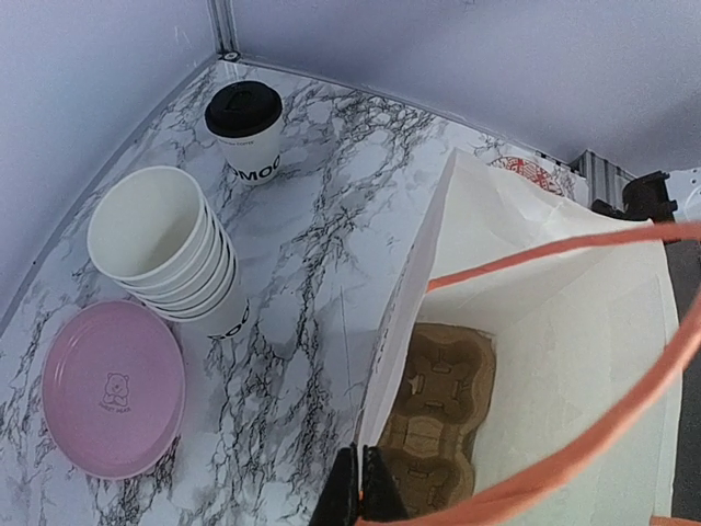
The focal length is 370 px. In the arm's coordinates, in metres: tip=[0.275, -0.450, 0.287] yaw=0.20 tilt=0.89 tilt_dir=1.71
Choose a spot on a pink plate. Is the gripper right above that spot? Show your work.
Pink plate: at (110, 389)
Spot straight below the gripper: (341, 447)
Gap right in the picture ≈ -0.260 m
Gap up in the picture ≈ 0.040 m
Picture right, in the arm's axes = (cos(yaw), sin(yaw)) = (cos(0.20), sin(0.20)) = (0.980, 0.199)
Picture up, in the arm's axes = (-sin(yaw), cos(yaw)) = (-0.199, 0.980)
Move = gap right × picture right + gap up × picture up = -0.260 × (0.980, 0.199) + 0.040 × (-0.199, 0.980) = (-0.263, -0.013) m
Goal = tip + move = (0.275, -0.450) + (-0.263, -0.013) = (0.012, -0.463) m
Length of the move = √((-0.263)² + (-0.013)²) = 0.263 m
Lined up (within 0.02 m)? 0.263 ≥ 0.02, so no
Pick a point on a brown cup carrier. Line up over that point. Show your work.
Brown cup carrier: at (444, 406)
Spot straight below the gripper: (341, 447)
Gap right in the picture ≈ 0.094 m
Gap up in the picture ≈ 0.037 m
Picture right, in the arm's axes = (cos(yaw), sin(yaw)) = (cos(0.20), sin(0.20)) = (0.980, 0.199)
Picture up, in the arm's axes = (-sin(yaw), cos(yaw)) = (-0.199, 0.980)
Move = gap right × picture right + gap up × picture up = 0.094 × (0.980, 0.199) + 0.037 × (-0.199, 0.980) = (0.085, 0.055) m
Goal = tip + move = (0.275, -0.450) + (0.085, 0.055) = (0.360, -0.395) m
Length of the move = √(0.085² + 0.055²) = 0.101 m
Lined up already (within 0.02 m)? 0.101 ≥ 0.02, so no
